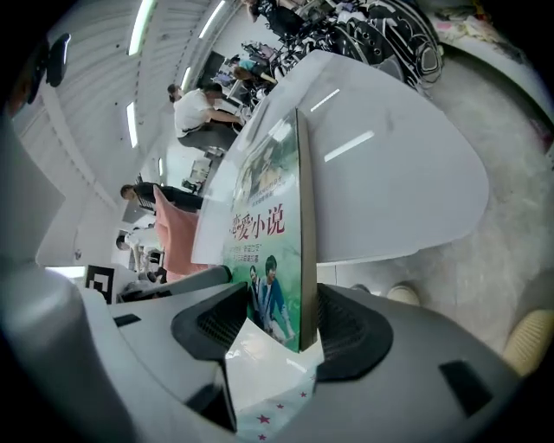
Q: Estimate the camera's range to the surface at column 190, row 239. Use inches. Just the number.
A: 33.2
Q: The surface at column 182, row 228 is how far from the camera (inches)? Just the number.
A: 32.0
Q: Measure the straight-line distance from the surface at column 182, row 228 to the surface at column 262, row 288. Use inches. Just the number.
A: 39.1
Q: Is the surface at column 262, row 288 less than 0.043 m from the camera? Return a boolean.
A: False
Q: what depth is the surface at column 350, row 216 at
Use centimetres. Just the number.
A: 7.2
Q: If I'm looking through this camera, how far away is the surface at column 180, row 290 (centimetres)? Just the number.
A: 10.5
